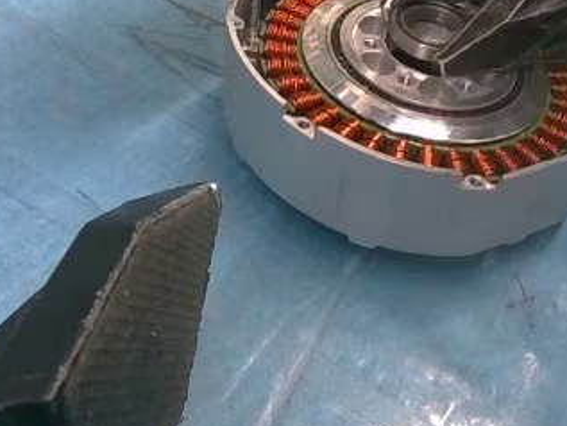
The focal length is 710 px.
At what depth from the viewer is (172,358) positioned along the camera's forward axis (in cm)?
8.9

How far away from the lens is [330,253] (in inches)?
6.09

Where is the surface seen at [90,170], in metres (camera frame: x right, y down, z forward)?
(-0.042, -0.010, 0.162)

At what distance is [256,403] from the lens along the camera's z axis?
0.429ft

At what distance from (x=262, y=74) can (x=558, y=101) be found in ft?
0.209

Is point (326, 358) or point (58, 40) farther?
point (58, 40)

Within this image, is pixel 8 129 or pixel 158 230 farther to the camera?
pixel 8 129

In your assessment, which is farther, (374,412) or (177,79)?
(177,79)

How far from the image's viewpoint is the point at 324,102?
140 millimetres

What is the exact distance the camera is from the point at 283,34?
0.499ft

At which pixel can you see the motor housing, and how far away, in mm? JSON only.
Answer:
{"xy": [346, 185], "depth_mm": 130}

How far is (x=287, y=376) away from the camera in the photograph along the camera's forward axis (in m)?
0.134

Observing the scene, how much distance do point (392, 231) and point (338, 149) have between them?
20 millimetres

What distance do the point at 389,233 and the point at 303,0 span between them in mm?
62

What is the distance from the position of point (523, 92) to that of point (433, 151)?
28 millimetres

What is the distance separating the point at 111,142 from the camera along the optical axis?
0.167m

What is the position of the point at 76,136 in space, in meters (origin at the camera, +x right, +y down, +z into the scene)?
(-0.046, -0.018, 0.168)

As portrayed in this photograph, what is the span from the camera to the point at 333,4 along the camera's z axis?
15.9cm
